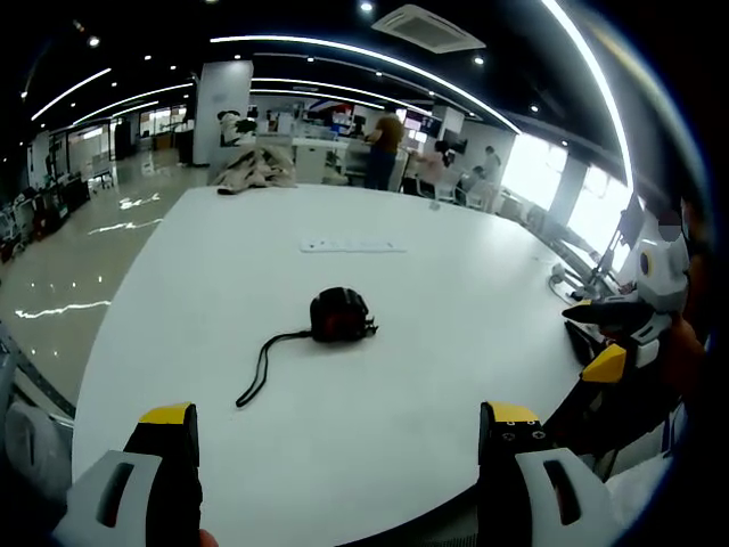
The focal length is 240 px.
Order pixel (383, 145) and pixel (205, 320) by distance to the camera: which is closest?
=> pixel (205, 320)
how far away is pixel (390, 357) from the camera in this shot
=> about 0.38 meters
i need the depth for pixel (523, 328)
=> about 0.51 meters
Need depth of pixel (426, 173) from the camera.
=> about 2.88 meters
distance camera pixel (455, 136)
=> about 3.38 meters
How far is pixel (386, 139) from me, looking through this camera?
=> about 2.63 meters
